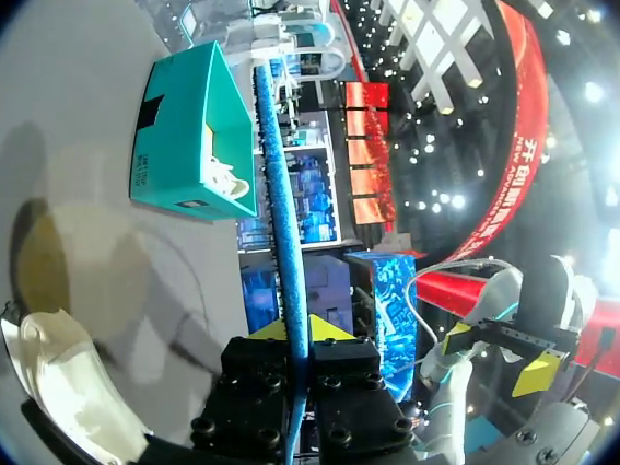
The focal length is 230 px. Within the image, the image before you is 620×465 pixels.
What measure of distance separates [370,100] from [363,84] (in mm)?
549

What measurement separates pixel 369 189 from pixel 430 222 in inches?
75.76

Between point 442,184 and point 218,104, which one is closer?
point 218,104

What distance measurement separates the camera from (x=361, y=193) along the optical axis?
20.420 feet

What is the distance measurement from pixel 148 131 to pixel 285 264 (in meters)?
0.378

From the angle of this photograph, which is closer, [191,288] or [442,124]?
[191,288]

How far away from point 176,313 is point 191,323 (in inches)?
2.77

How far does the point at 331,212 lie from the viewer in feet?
20.517

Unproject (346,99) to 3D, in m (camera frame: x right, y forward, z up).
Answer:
(1.089, 6.165, 4.064)

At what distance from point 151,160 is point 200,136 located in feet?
0.308

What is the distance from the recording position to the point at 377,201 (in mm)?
6214

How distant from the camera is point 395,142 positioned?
20.203 feet

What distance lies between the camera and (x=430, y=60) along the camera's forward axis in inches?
142.79

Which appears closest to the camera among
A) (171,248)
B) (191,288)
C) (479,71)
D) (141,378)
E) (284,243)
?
(284,243)

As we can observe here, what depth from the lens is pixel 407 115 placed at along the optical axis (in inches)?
215.04

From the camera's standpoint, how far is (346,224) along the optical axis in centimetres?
622.6

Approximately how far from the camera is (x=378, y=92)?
6059 millimetres

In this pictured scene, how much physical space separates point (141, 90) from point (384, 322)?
2720 millimetres

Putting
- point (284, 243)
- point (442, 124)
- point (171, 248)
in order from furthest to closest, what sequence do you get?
point (442, 124), point (171, 248), point (284, 243)

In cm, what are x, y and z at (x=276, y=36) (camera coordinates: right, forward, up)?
(-77.8, 379.0, 441.3)

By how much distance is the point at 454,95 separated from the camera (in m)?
3.784

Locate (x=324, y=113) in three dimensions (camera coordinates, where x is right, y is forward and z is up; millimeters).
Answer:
(418, 6283, 3568)

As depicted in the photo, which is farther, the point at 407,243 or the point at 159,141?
the point at 407,243
